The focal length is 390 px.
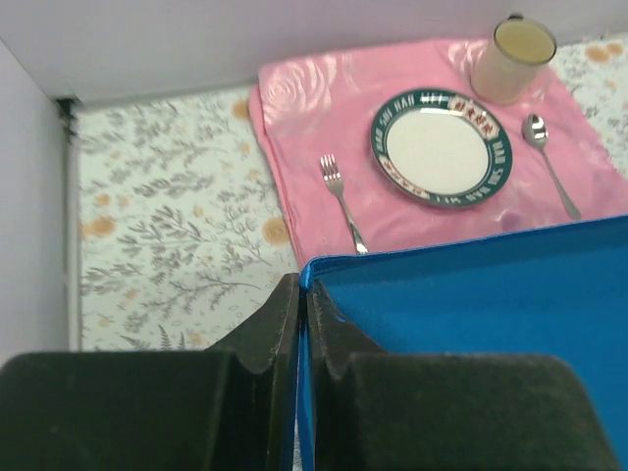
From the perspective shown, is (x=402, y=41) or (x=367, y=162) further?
(x=402, y=41)

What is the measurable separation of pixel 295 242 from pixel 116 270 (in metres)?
0.220

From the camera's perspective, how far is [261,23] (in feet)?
1.700

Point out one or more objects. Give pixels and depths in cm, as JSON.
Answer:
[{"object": "cream mug", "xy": [512, 59], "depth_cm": 52.1}, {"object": "silver fork", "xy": [341, 201], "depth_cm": 50.8}, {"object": "pink placemat", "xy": [323, 108], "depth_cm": 56.0}, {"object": "green-rimmed plate", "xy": [442, 147], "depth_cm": 54.8}, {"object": "silver spoon", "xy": [549, 163], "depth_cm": 55.3}]

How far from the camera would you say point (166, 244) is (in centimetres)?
48.0

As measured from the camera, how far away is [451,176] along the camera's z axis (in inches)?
20.82

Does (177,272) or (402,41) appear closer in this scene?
(177,272)

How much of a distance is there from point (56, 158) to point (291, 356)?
0.574 meters

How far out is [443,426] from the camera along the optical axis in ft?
0.096

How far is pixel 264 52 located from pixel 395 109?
0.210m

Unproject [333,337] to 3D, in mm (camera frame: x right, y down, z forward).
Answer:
(6, 22, 86)

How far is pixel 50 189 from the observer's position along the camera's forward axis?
0.490 metres

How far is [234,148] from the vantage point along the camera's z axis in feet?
1.771

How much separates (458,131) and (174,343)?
0.480 metres

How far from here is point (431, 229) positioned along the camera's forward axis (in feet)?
1.634

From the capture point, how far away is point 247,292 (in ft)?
1.513

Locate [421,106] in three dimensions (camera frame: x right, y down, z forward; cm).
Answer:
(17.2, -19.7, 57.1)

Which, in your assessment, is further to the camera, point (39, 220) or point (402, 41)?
point (402, 41)
